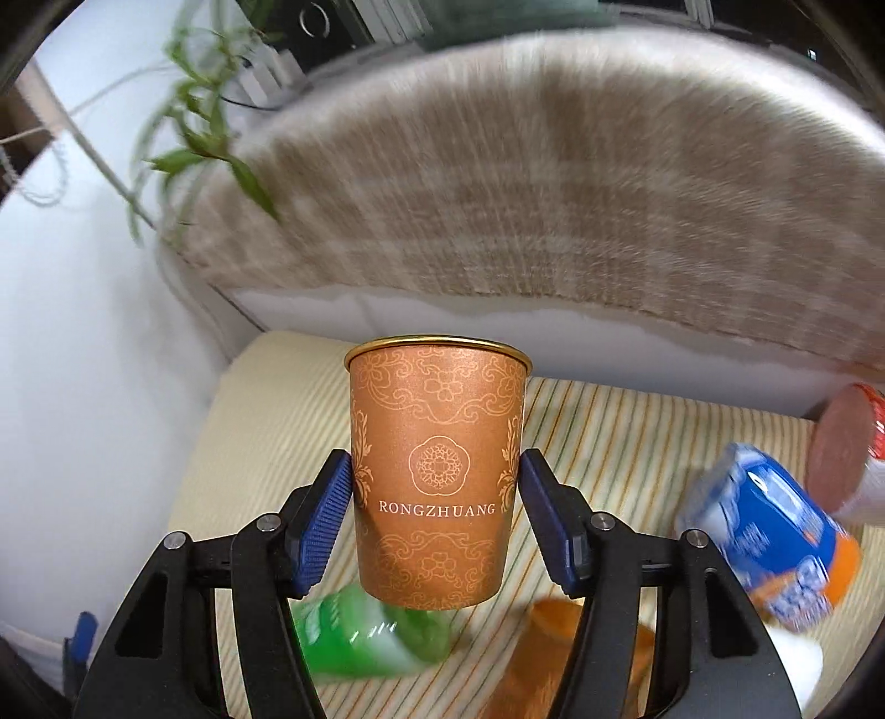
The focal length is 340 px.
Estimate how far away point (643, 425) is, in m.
0.18
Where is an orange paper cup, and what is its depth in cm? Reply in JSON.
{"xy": [437, 476], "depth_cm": 9.4}
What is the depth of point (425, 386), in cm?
9.7
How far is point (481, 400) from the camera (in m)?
0.10
